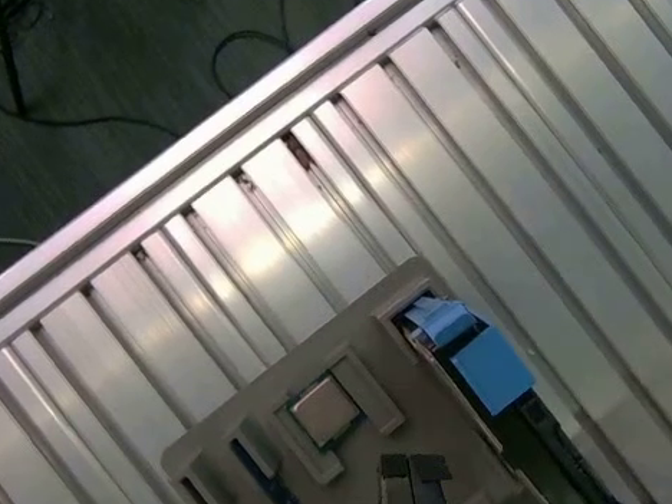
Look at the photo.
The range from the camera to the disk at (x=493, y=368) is 0.202 m.
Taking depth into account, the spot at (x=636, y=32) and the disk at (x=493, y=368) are 0.289 m apart.
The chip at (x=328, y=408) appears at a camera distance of 0.344 m.
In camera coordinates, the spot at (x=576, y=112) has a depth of 0.367 m.
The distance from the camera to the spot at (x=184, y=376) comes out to 0.364 m.
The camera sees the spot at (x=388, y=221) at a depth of 0.366 m.
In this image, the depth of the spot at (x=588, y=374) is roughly 0.356 m.
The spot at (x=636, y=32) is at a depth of 0.367 m.
